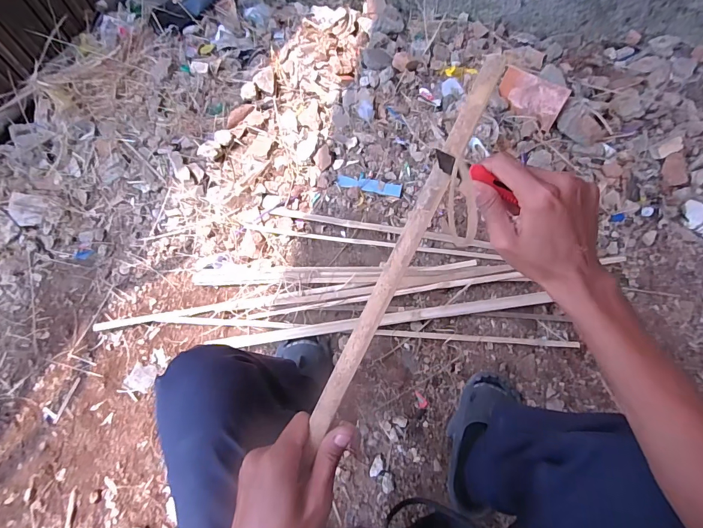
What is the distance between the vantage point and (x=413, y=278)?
1.004m

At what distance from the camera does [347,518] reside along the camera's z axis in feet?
2.614

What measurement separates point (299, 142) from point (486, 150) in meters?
0.551

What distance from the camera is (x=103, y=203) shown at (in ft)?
3.819

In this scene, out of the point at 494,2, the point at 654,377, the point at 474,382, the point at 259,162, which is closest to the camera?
the point at 654,377

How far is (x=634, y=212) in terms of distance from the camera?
1.056 metres

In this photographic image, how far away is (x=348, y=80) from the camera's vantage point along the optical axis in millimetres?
1251

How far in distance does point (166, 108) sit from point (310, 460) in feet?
4.208

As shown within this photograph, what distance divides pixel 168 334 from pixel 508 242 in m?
0.932

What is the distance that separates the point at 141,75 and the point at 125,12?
1.220 feet

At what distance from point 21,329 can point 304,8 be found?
139.7 centimetres

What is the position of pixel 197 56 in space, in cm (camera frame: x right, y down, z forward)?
(-55.1, -74.3, 136.7)

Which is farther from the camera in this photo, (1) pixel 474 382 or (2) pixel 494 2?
(2) pixel 494 2

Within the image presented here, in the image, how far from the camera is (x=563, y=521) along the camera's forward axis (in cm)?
43.5

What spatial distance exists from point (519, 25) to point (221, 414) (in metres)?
1.520

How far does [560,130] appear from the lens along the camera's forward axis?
1.142 meters

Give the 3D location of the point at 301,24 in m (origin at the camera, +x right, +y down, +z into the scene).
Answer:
(-0.181, -0.871, 1.393)

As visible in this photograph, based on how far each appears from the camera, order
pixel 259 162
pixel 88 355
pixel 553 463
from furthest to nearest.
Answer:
pixel 259 162
pixel 88 355
pixel 553 463

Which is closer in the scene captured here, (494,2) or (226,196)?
(226,196)

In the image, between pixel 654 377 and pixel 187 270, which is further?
pixel 187 270

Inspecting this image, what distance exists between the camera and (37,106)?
124.9cm

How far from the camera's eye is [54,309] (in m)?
1.038

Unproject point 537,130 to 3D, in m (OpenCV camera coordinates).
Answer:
(0.546, -0.391, 1.120)
